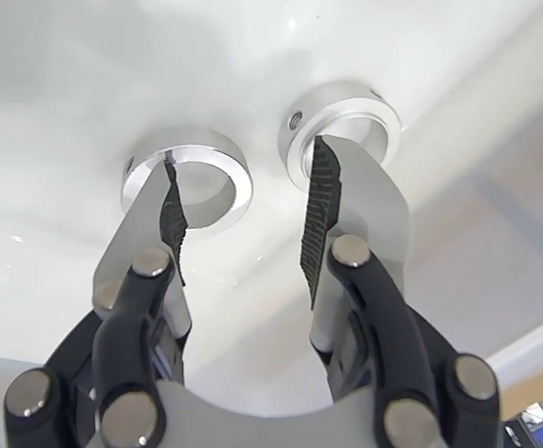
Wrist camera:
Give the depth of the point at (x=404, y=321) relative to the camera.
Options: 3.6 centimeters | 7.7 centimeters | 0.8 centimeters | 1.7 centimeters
7.7 centimeters
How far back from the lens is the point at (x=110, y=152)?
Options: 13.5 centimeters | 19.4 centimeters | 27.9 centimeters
13.5 centimeters
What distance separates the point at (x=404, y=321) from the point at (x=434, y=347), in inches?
0.3 inches
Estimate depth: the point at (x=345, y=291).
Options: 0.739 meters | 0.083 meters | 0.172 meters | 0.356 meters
0.083 meters
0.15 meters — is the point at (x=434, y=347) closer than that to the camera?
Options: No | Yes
Yes
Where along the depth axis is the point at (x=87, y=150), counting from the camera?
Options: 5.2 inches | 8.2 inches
5.2 inches
